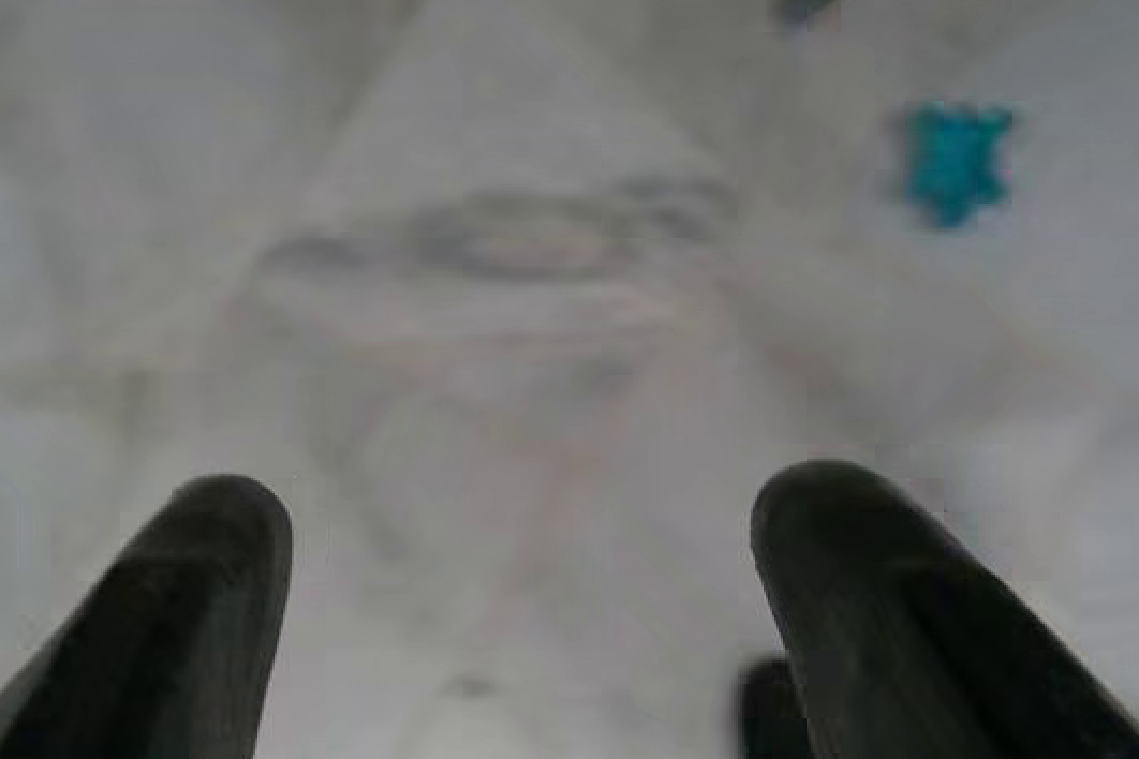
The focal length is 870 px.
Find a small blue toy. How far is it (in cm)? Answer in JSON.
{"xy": [957, 140], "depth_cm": 61.8}
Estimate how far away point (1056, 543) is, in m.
0.59
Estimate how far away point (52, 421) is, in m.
0.75
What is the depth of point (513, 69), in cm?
72.7
